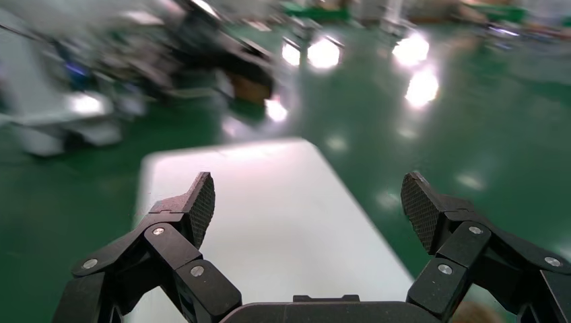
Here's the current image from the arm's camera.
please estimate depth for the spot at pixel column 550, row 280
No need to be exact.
8 cm

